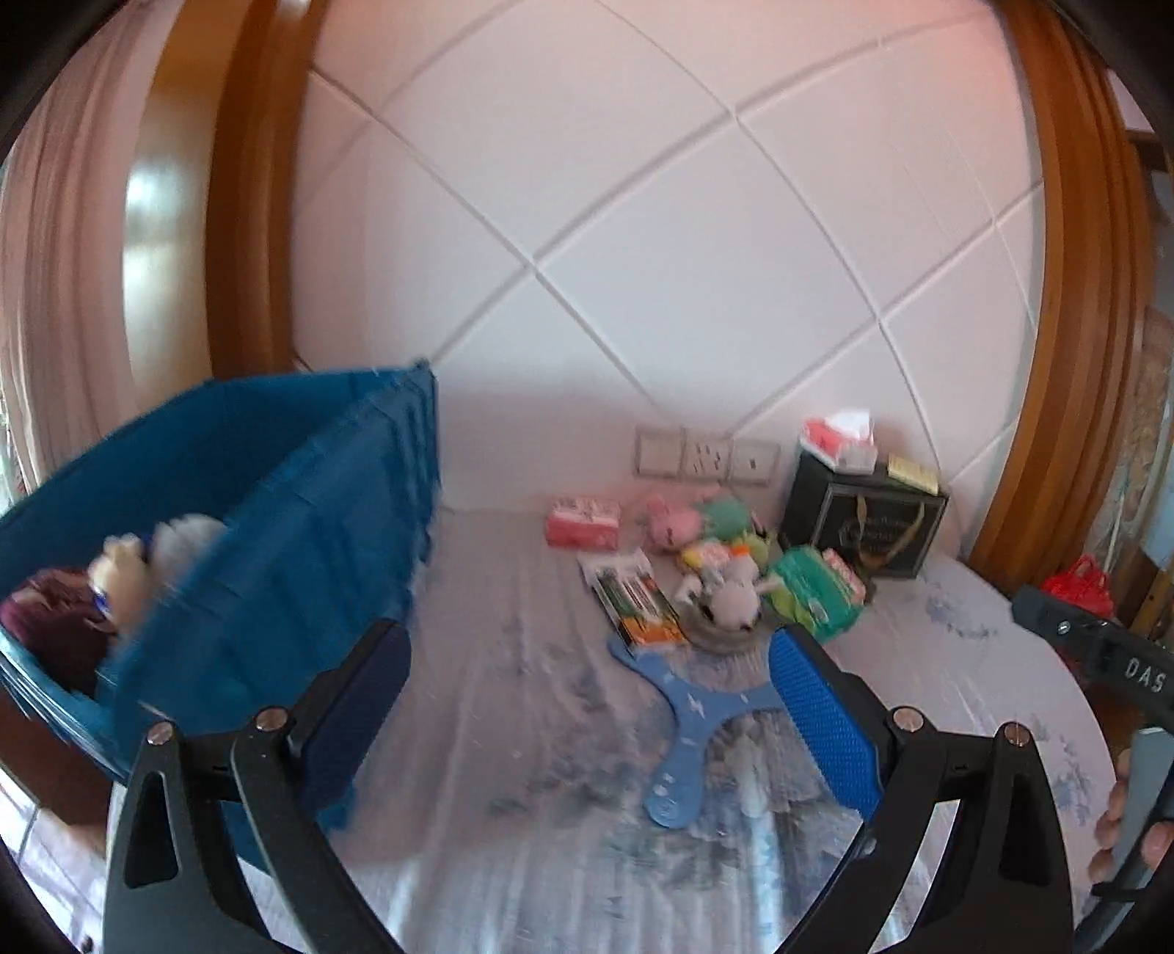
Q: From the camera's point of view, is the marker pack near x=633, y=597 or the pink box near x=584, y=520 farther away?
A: the pink box
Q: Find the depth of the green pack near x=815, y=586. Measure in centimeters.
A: 52.1 centimeters
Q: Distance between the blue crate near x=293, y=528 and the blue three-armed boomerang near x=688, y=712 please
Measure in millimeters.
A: 423 millimeters
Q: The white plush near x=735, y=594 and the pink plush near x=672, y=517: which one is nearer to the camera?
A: the white plush
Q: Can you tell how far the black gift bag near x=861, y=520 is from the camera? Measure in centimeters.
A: 62.2 centimeters
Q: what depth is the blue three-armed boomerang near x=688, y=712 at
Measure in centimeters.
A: 44.9 centimeters
